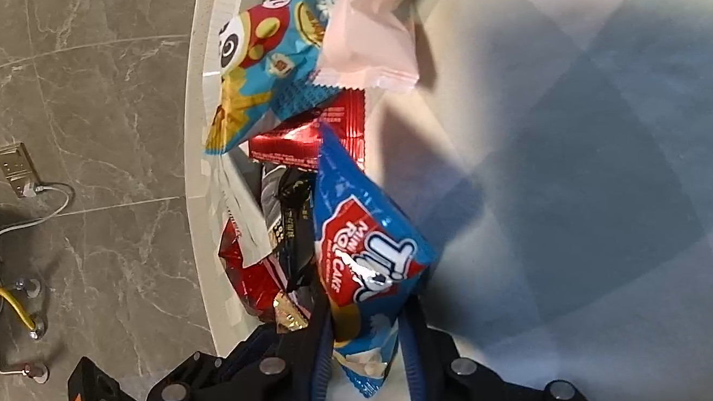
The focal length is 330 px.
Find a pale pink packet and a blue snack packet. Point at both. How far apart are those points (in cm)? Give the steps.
Pale pink packet: pixel (367, 49), depth ≈ 9.0 cm
Blue snack packet: pixel (373, 258), depth ≈ 10.4 cm
Difference in the image plane ≈ 6.4 cm
Depth difference = 10.4 − 9.0 = 1.4 cm
Straight-line distance = √(difference in the image plane² + depth difference²) = √(6.4² + 1.4²) = 6.6 cm
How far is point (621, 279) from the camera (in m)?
0.060
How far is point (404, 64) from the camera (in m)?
0.095
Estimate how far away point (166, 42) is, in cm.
39.1
